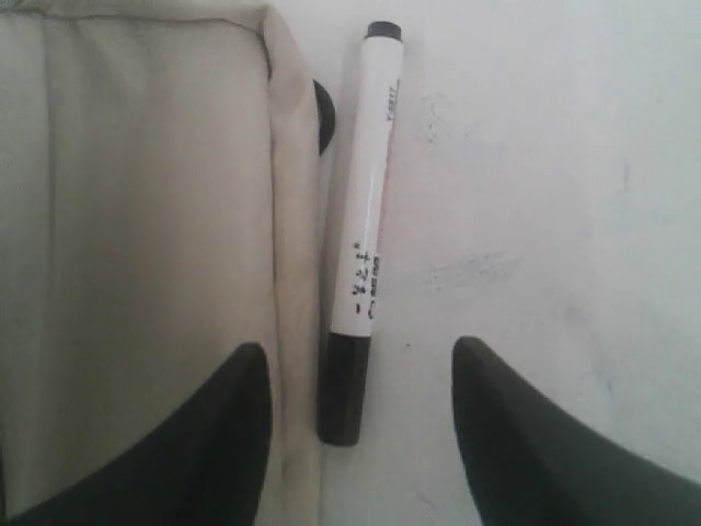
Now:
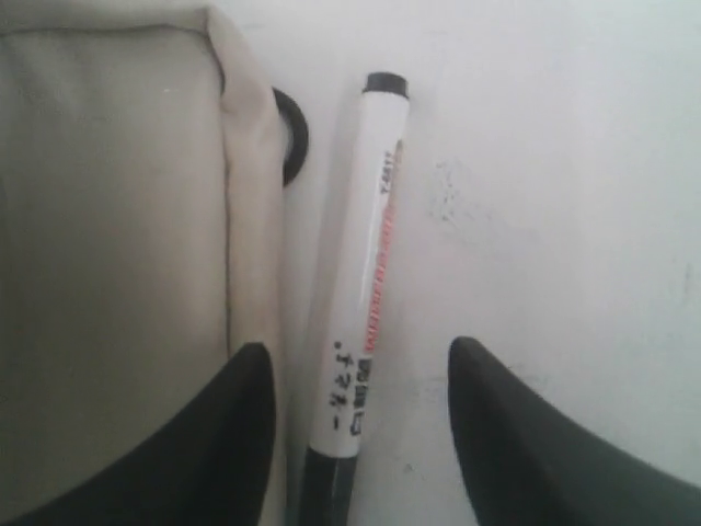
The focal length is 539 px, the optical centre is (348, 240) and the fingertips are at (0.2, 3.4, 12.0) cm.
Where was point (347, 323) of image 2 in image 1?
[362, 229]
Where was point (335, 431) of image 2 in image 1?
[357, 314]
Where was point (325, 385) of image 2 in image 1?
[347, 279]
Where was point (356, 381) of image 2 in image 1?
[372, 275]
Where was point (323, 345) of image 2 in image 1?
[341, 247]
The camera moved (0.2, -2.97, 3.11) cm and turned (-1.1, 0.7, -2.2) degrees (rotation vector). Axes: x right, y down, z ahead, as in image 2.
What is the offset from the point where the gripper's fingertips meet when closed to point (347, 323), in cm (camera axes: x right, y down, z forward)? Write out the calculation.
In image 1: (362, 229)
Lens distortion: small
Corrected for the turn = (362, 229) rotated by (1.1, -0.7, 2.2) degrees = (356, 219)
Shift in y = 219 − 323 = -104 px
Pixels from centre = 219 − 240 = -21 px
Depth = (focal length × move down − pixels from centre × move ahead) ÷ shift = (539 × (-2.97) − (-21) × 3.11) ÷ (-104) = (-1600.83 − (-65.31)) ÷ (-104) = -1535.52 ÷ (-104) = 14.8 cm
Right of the camera = (x − centre x) × depth ÷ focal length = (347 − 348) × 14.8 ÷ 539 = 0.0 cm
Down from the camera = (y − centre y) × depth ÷ focal length = (323 − 240) × 14.8 ÷ 539 = 2.3 cm
From the fingertips = (right, down, depth) − fingertips = (0.0, 2.3, 14.8) − (0.2, 3.4, 12.0) = (-0.2, -1.1, 2.8) cm
Would closing now pinch that exact spot? no
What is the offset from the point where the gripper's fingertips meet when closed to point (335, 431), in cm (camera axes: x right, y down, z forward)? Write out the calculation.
In image 1: (357, 314)
Lens distortion: small
Corrected for the turn = (357, 314) rotated by (1.1, -0.7, 2.2) degrees = (348, 304)
Shift in y = 304 − 431 = -127 px
Pixels from centre = 304 − 240 = 64 px
Depth = (focal length × move down − pixels from centre × move ahead) ÷ shift = (539 × (-2.97) − 64 × 3.11) ÷ (-127) = (-1600.83 − 199.04) ÷ (-127) = -1799.87 ÷ (-127) = 14.2 cm
Right of the camera = (x − centre x) × depth ÷ focal length = (335 − 348) × 14.2 ÷ 539 = -0.3 cm
Down from the camera = (y − centre y) × depth ÷ focal length = (431 − 240) × 14.2 ÷ 539 = 5.0 cm
From the fingertips = (right, down, depth) − fingertips = (-0.3, 5.0, 14.2) − (0.2, 3.4, 12.0) = (-0.5, 1.6, 2.2) cm
Would closing now pinch that exact spot? no
